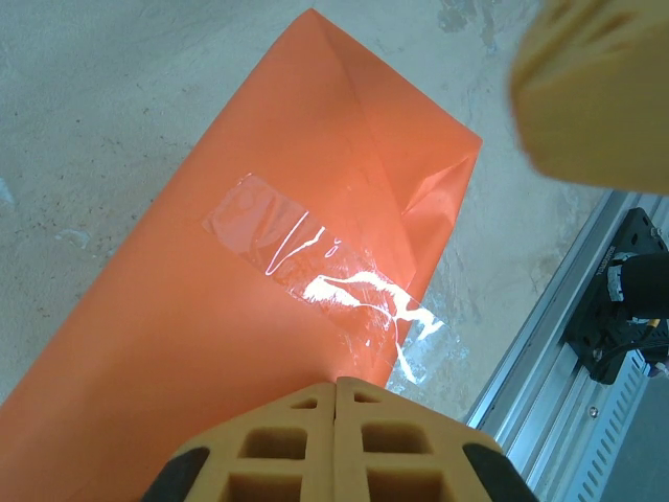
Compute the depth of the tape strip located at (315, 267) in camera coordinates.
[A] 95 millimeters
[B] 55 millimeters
[A]

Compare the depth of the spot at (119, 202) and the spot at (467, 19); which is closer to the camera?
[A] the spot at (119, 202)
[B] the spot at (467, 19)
[A]

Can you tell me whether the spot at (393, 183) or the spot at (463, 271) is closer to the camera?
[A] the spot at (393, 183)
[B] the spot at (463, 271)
[A]

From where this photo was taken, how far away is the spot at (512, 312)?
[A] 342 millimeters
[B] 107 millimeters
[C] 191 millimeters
[A]

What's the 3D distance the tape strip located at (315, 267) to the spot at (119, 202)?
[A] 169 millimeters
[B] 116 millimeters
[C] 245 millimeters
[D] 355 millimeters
[A]

